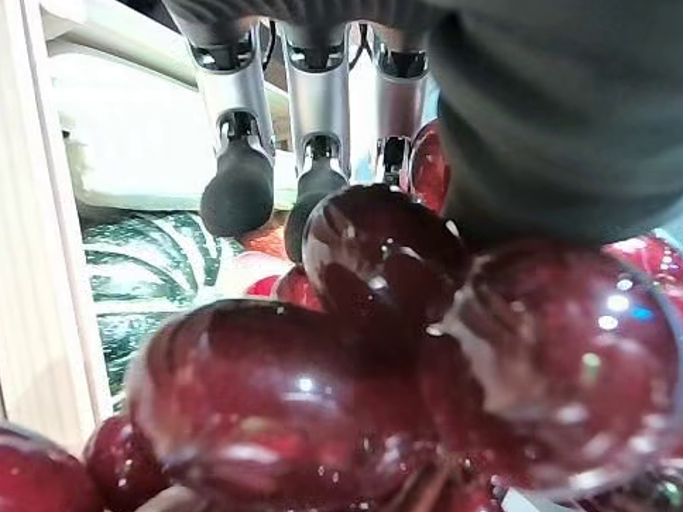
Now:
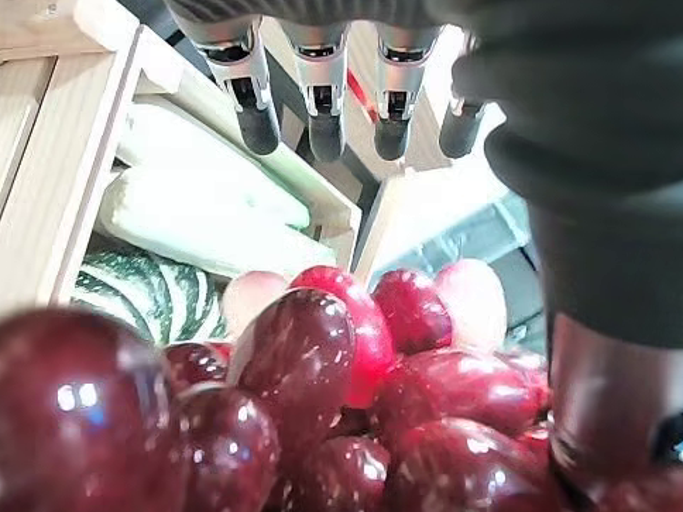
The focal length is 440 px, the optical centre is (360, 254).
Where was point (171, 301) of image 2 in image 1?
[182, 249]
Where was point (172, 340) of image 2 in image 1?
[201, 285]
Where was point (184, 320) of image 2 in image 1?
[203, 263]
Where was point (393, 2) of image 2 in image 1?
on the gripper
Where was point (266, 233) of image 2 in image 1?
hidden
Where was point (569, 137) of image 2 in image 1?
on the gripper
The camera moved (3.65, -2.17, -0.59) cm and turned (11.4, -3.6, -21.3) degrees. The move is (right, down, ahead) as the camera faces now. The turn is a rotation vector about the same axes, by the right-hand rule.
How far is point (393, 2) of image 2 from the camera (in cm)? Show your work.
Same point in image 1: it moves with the camera, so can't triangulate
Estimated depth ≈ 7.8 cm
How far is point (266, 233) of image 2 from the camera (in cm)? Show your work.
Same point in image 1: hidden, so can't triangulate
Estimated depth ≈ 50.8 cm
